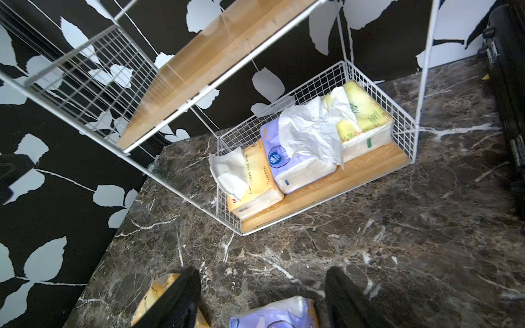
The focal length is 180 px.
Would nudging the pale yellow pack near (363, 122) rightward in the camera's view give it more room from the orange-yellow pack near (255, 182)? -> Yes.
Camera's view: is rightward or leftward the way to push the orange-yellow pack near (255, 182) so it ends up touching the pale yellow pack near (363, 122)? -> Rightward.
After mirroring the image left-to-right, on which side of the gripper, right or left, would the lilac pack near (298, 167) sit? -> Left.
